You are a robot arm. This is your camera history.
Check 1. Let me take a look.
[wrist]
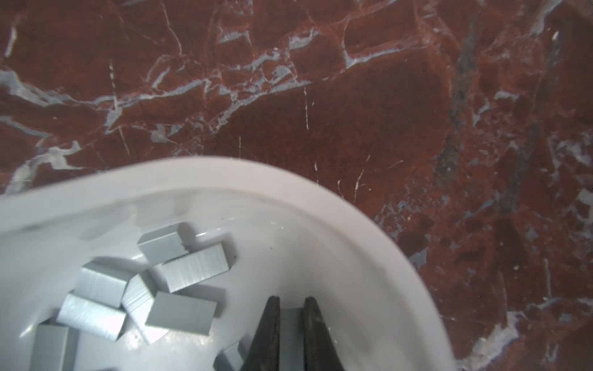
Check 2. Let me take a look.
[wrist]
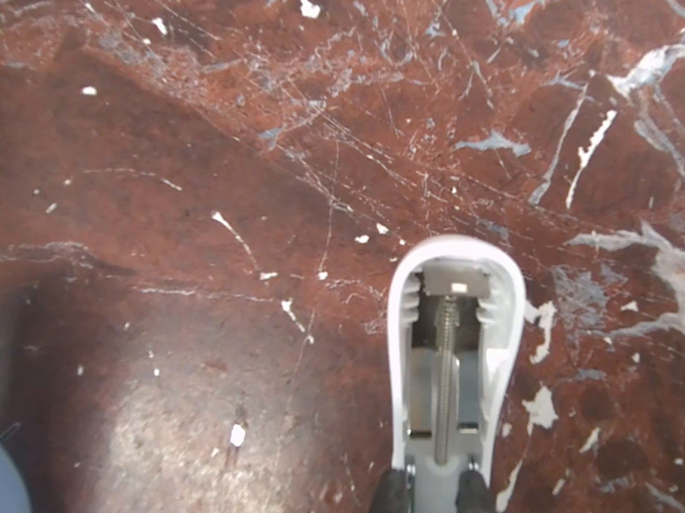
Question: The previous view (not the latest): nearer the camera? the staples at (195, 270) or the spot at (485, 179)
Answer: staples at (195, 270)

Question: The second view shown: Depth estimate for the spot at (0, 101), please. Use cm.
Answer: 13.9

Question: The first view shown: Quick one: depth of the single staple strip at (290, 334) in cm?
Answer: 9.4

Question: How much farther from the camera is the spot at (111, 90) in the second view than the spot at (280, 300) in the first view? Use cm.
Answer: 3.7

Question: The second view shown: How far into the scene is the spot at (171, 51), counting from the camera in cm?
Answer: 13.5

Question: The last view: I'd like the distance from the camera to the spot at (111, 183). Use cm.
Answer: 13.5

